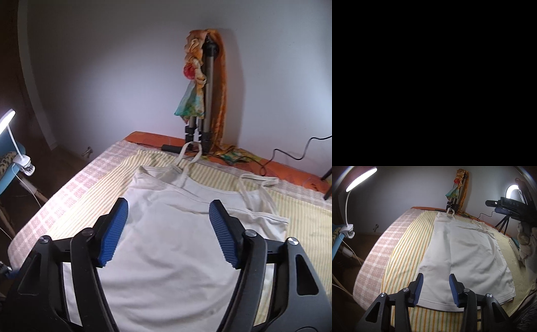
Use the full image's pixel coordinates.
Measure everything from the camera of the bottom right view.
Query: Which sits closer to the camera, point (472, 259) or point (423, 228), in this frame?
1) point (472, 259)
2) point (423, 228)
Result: 1
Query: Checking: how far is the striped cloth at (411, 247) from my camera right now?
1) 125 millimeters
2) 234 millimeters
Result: 2
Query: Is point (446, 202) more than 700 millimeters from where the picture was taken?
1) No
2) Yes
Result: 1
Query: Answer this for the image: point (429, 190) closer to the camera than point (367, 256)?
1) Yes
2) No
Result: 2
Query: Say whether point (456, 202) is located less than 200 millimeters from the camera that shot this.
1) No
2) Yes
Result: 1
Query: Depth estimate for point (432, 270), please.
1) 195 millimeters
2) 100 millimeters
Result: 1
